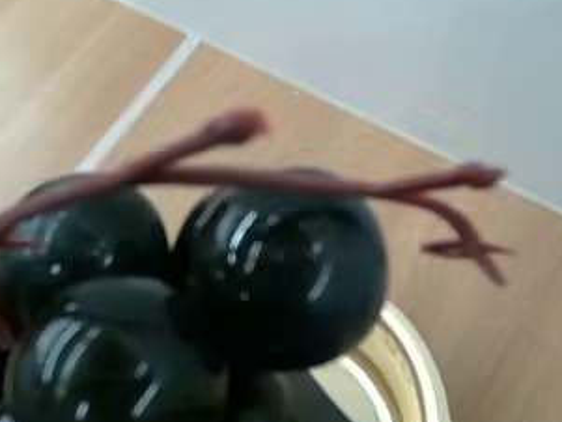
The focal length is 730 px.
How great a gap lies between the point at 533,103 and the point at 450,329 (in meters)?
0.138

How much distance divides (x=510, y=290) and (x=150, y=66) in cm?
31.8

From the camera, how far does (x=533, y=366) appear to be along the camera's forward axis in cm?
41.0

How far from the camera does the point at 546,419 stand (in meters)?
0.395

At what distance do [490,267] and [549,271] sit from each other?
3.6 centimetres

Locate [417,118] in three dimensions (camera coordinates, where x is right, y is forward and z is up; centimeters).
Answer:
(8.2, 44.3, 5.6)

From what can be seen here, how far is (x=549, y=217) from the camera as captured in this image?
450mm

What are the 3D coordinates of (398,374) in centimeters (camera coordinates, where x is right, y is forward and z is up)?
(5.5, 34.7, -7.7)

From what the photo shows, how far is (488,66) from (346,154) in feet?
0.482

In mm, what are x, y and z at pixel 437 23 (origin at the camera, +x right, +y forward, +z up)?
(78, 362, 94)

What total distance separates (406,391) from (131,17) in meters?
0.390

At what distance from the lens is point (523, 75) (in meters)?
0.357

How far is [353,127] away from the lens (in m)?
0.504

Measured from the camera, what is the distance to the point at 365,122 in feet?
1.648

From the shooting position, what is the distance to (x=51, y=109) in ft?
1.848

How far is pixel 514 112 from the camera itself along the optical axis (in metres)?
0.386

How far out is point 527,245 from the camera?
17.53 inches
